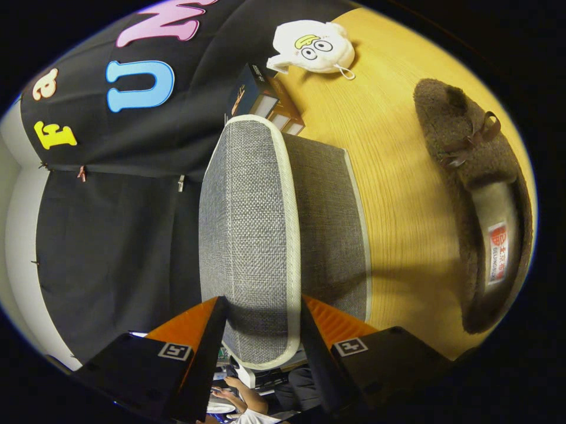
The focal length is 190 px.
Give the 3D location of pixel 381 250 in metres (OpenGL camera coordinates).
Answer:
(0.131, -0.056, -0.227)

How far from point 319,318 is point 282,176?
111 mm

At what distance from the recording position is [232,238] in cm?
13.3

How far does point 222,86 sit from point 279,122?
49.8 centimetres

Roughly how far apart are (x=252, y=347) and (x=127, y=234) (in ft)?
3.613

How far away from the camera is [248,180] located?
13.9 cm

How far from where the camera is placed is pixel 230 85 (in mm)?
586

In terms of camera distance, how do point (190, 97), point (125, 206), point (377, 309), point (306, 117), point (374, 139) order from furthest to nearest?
point (125, 206) > point (190, 97) > point (306, 117) > point (374, 139) > point (377, 309)

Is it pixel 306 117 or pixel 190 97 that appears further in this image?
pixel 190 97

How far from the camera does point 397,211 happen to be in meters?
0.211

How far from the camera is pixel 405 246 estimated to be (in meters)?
0.197

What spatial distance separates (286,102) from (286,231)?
0.387m

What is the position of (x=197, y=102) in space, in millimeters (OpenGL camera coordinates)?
(-344, 543, -639)

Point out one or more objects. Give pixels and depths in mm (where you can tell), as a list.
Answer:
- white plush toy (313, 47)
- grey fabric storage box lid (249, 235): 131 mm
- wooden table (396, 176): 213 mm
- brown fuzzy shoe (467, 159)

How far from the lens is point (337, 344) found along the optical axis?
6.6 centimetres

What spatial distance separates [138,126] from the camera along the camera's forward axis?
25.49 inches

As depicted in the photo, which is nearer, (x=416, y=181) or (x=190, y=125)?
(x=416, y=181)

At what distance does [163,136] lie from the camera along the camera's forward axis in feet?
2.532
